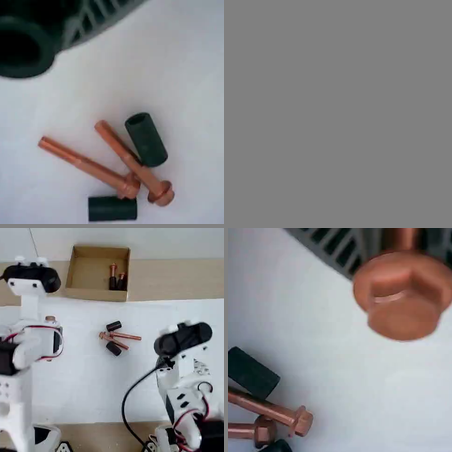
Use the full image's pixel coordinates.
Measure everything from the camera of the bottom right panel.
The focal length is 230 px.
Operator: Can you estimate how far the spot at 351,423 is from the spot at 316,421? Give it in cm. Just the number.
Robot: 4.6
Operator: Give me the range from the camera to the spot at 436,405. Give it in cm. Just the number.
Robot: 29.6
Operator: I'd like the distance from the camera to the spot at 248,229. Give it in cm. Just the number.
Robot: 32.3
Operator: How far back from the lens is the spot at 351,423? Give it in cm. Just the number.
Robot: 29.5
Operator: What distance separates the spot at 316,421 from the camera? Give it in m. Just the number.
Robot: 0.294
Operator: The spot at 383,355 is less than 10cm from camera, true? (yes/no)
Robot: no
